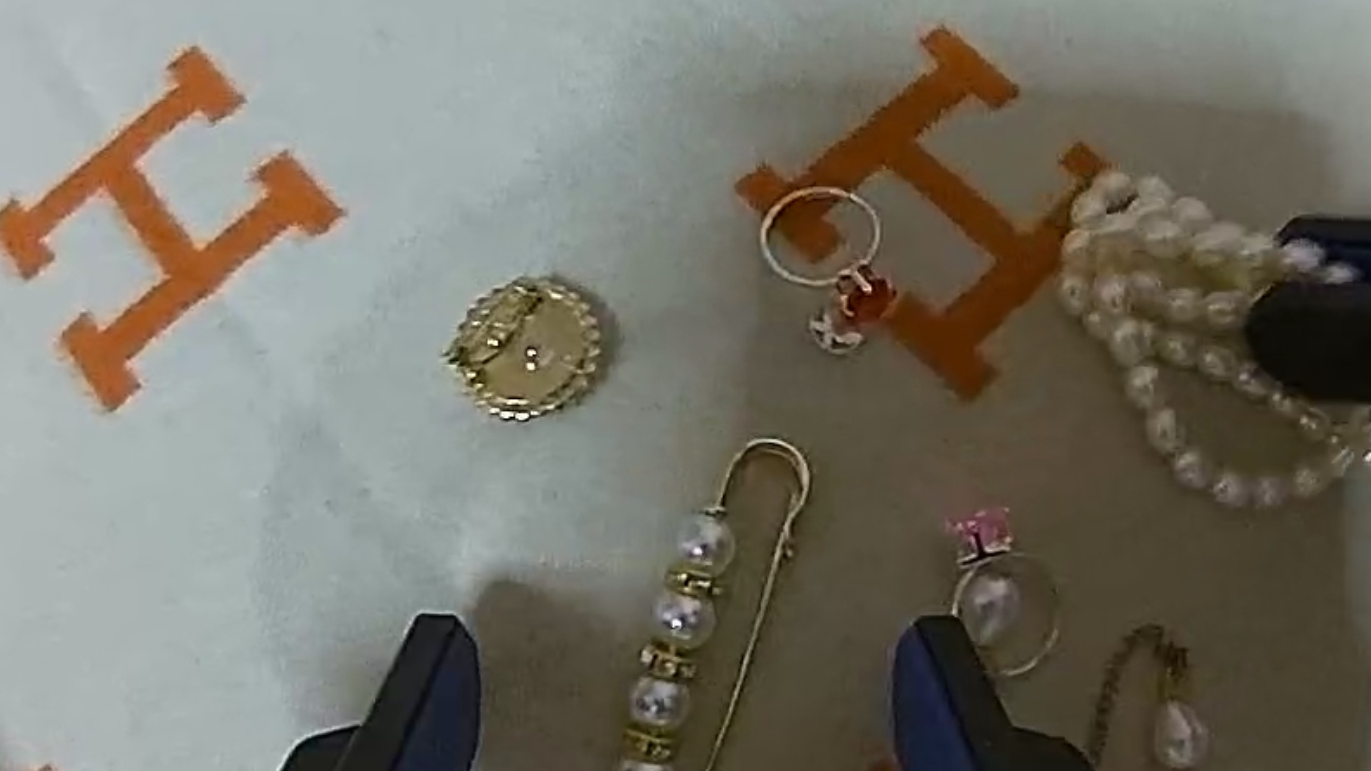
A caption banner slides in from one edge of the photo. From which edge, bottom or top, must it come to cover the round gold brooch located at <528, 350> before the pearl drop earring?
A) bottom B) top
B)
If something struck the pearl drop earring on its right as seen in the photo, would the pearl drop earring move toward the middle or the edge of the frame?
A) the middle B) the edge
A)
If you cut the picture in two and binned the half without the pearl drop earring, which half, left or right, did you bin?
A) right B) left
B)
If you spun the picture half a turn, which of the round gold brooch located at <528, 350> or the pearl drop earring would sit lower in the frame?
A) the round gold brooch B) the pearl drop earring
A)
